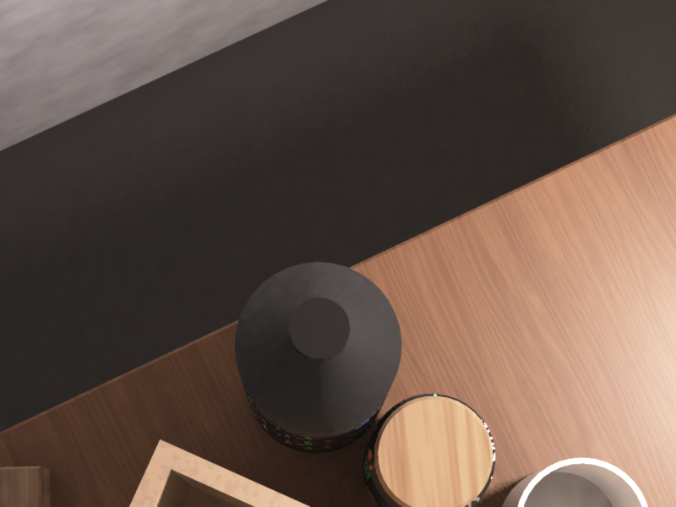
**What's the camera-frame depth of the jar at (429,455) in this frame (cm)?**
122 centimeters

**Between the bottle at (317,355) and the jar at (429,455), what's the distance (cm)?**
18 centimeters

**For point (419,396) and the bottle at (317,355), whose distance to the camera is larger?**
point (419,396)

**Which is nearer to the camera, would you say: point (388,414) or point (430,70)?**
point (388,414)

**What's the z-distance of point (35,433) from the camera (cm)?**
137 centimeters

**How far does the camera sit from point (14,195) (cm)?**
202 centimeters

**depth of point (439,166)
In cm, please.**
203 centimeters

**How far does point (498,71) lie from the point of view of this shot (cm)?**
204 centimeters

